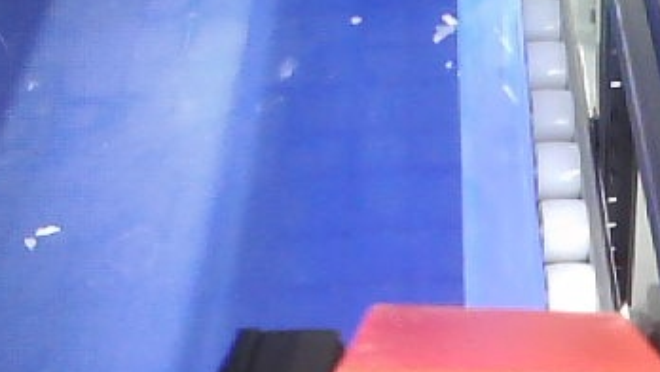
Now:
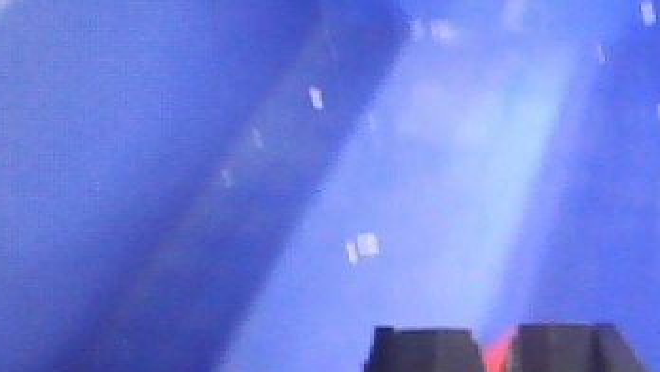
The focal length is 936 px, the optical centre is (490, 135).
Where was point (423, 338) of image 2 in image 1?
on the gripper
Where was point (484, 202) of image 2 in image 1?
[175, 155]
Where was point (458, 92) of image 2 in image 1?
[129, 33]
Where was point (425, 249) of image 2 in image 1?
[115, 223]
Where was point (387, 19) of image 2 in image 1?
out of view
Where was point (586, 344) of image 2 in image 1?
on the gripper
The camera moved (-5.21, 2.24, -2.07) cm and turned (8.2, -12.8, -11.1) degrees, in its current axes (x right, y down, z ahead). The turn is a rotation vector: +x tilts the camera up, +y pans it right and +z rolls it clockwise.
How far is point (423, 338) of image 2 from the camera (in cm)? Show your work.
Same point in image 1: it moves with the camera, so can't triangulate
Depth ~ 11.0 cm
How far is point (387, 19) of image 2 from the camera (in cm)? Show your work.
Same point in image 1: out of view, so can't triangulate
Depth ~ 65.0 cm
